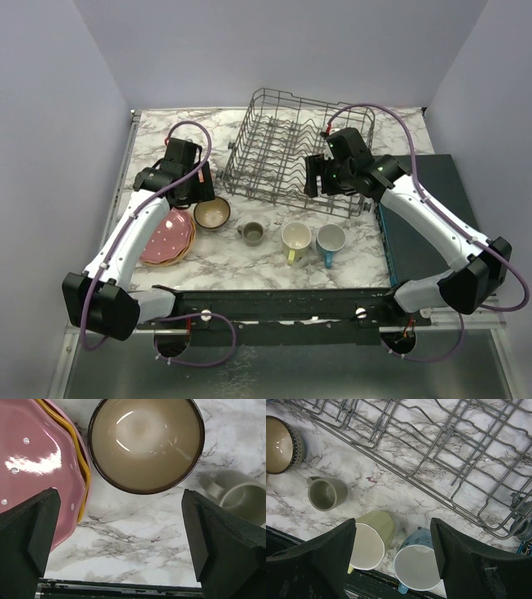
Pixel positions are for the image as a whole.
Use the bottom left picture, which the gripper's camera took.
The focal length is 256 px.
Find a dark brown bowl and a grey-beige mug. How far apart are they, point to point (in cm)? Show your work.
Dark brown bowl: pixel (145, 433), depth ≈ 30.3 cm
Grey-beige mug: pixel (243, 500), depth ≈ 32.6 cm
Difference across the image ≈ 15.2 cm
Depth difference = 32.6 - 30.3 = 2.3 cm
Straight-line distance = √(difference across the image² + depth difference²) = √(15.2² + 2.3²) = 15.4 cm
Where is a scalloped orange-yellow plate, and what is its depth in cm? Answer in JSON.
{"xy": [79, 460], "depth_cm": 25.2}
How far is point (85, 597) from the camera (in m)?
0.366
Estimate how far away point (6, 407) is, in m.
0.234
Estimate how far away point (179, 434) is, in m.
0.274
